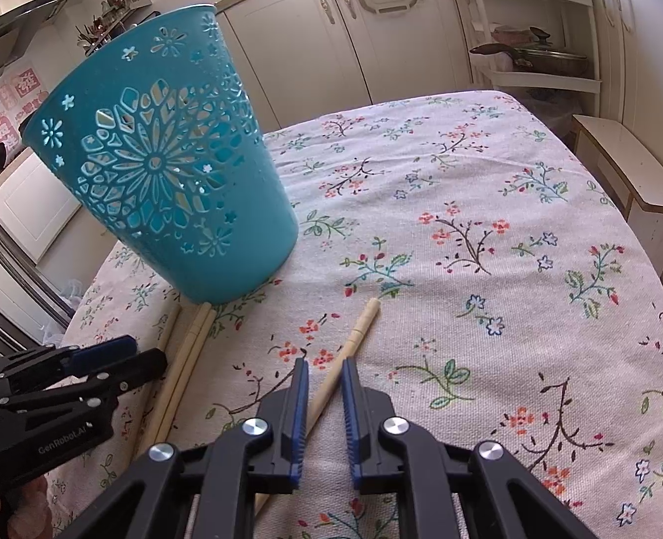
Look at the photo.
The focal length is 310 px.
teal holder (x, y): (163, 171)
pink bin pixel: Can't see any pink bin.
